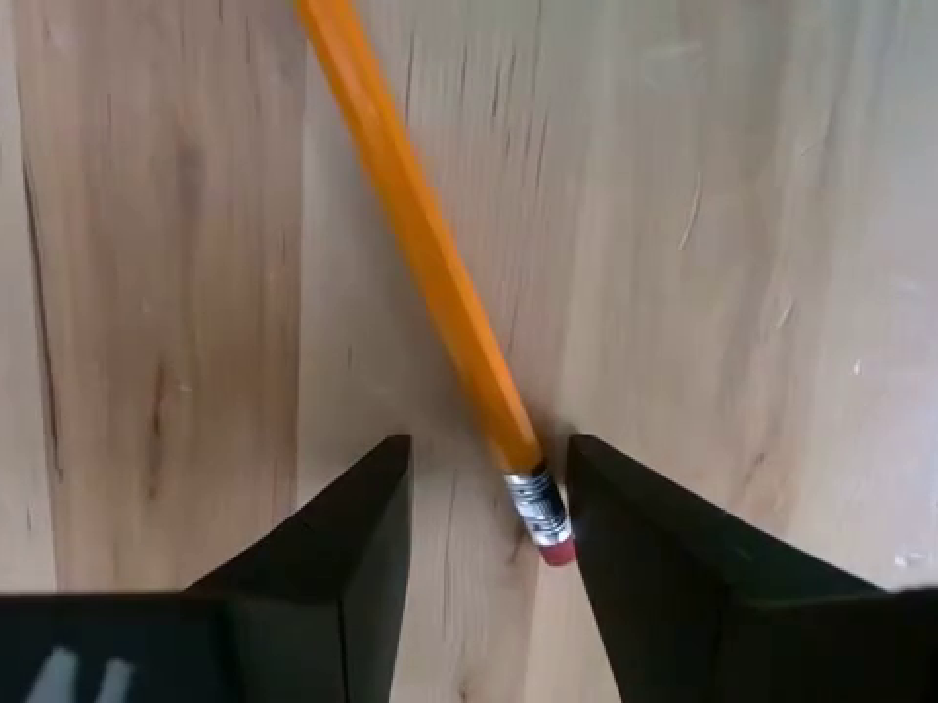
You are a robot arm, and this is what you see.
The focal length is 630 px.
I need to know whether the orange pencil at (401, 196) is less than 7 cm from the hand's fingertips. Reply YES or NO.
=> YES.
